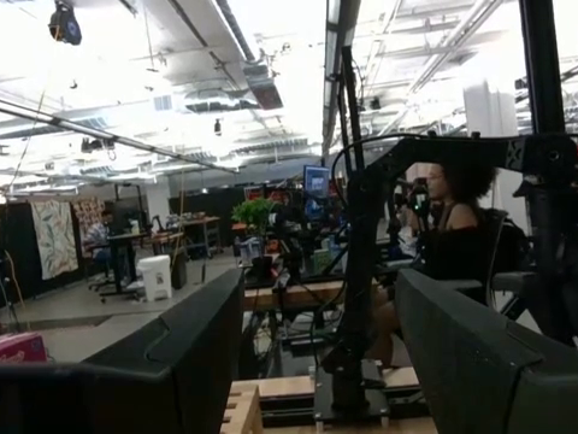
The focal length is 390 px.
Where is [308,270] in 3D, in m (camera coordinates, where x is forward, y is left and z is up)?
(1.884, -0.095, -0.259)

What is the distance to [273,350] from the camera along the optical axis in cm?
240.9

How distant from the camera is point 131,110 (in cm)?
537.5

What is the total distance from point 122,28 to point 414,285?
4.391m

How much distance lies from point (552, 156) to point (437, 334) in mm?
542

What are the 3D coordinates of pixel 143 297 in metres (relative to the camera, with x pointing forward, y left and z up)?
(5.231, 1.952, -1.078)

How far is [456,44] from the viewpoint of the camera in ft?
15.103

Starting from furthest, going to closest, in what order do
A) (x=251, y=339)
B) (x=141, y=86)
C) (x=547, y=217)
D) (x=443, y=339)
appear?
(x=141, y=86) > (x=251, y=339) > (x=547, y=217) > (x=443, y=339)

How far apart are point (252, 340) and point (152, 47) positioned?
3396 millimetres

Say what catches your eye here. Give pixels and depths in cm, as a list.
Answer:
- person (446, 228): 167.9 cm

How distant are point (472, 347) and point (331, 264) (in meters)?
1.829

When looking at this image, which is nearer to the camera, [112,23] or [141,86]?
[112,23]

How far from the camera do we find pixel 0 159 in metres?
5.160

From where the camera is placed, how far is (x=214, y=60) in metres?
4.621

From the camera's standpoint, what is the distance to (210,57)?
451.5 cm

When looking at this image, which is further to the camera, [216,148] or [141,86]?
[216,148]

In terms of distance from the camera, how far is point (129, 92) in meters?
5.025

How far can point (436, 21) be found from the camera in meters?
4.366
